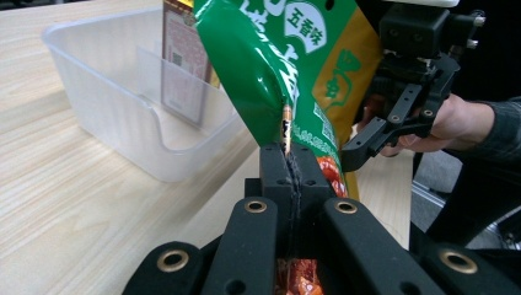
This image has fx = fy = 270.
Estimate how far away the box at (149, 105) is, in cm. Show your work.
True size ≈ 16.4 cm
Opposite edges: (86, 20), (197, 170)
Apparent size = √((197 - 86)² + (170 - 20)²) = 187 px
Distance = focal length · true size / apparent size = 270 · 16.4 / 187 = 23.7 cm
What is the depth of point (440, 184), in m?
1.272
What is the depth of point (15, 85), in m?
0.280
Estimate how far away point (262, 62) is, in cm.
11.3
